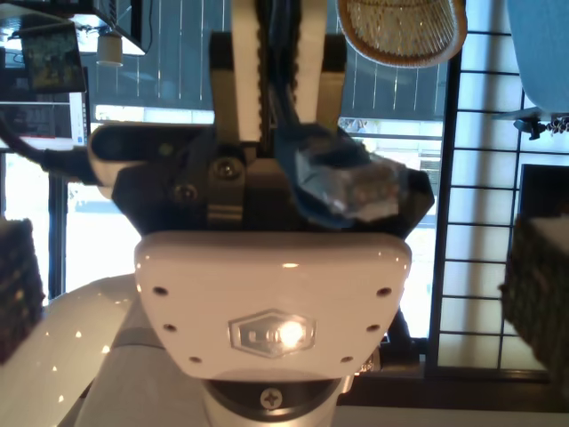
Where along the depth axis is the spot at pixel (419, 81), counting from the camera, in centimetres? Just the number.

265.2

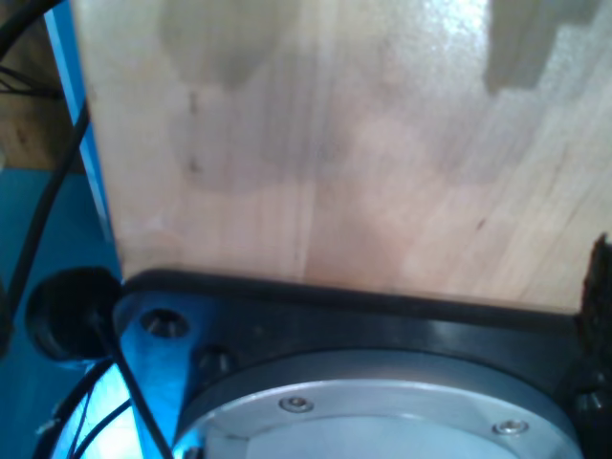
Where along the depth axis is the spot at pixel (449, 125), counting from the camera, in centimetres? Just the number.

10.3

